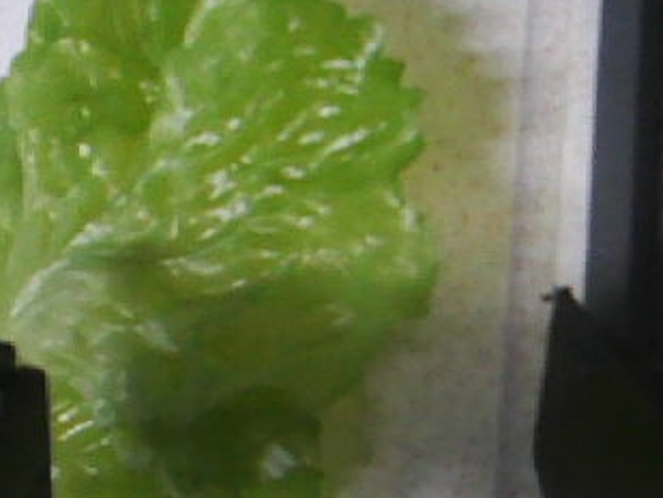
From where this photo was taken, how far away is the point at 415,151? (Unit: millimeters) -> 149 millimeters from the camera.
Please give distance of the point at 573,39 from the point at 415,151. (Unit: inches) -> Estimated: 1.0 inches.
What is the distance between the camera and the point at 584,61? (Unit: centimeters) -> 14.1 centimeters.
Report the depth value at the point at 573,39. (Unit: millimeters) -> Maybe 142 millimeters.
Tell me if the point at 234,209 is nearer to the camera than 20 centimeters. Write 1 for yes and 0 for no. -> 1
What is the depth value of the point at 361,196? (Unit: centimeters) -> It's roughly 14.8 centimeters from the lens.
